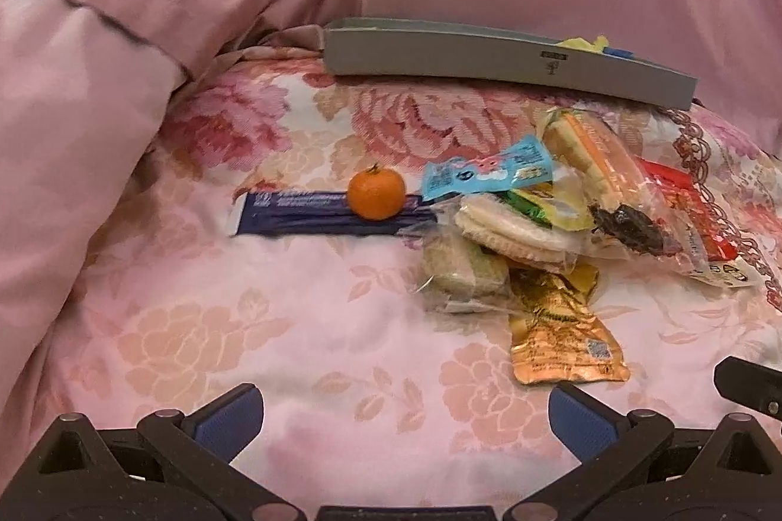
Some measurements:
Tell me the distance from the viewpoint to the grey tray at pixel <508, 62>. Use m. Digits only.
0.314
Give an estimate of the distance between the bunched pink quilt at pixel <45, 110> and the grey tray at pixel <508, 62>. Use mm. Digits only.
320
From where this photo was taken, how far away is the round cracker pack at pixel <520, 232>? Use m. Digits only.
0.232
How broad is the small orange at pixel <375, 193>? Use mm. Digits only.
37
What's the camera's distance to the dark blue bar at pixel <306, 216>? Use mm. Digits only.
275
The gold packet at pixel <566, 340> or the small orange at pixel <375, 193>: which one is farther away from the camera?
small orange
